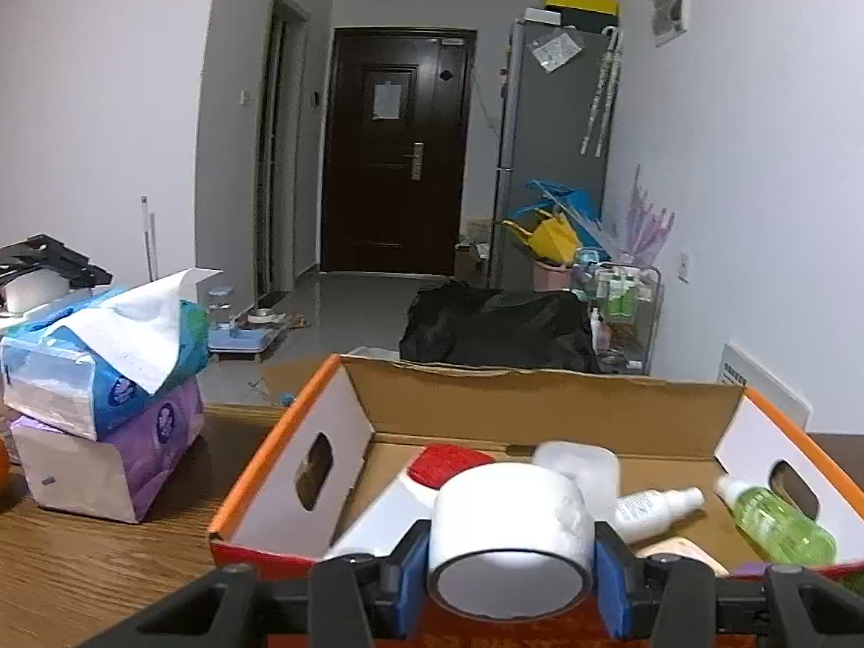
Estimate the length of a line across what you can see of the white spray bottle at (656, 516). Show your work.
True size ≈ 3.2 cm
Edges: (652, 489), (660, 539)
Apparent size = √((660 - 652)² + (539 - 489)²) = 51 px
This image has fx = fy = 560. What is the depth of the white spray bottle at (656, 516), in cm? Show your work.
Depth = focal length · true size / apparent size = 560 · 3.2 / 51 = 35.1 cm
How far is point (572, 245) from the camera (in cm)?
245.4
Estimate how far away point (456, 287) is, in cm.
144.2
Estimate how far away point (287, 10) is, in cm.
275.6
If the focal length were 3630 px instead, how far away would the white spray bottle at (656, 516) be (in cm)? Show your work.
Depth = focal length · true size / apparent size = 3630 · 3.2 / 51 = 227.8 cm
